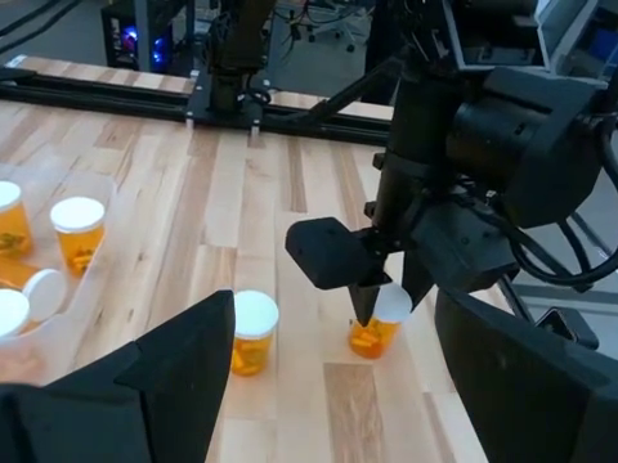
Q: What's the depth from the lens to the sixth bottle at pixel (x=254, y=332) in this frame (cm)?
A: I'd estimate 32.0 centimetres.
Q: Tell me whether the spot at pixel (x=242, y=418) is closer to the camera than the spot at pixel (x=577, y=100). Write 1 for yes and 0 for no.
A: 0
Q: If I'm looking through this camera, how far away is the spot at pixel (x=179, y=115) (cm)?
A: About 68.9 centimetres from the camera.
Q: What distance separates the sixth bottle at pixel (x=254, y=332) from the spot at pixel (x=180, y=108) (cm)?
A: 50.0 centimetres
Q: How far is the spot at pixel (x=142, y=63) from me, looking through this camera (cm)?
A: Depth: 207.1 centimetres.
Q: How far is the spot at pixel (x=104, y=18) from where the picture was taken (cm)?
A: Roughly 240.2 centimetres.
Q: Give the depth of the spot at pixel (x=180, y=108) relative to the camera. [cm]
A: That's 69.4 centimetres.
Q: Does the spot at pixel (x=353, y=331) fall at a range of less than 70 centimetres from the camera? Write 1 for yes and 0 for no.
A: 1
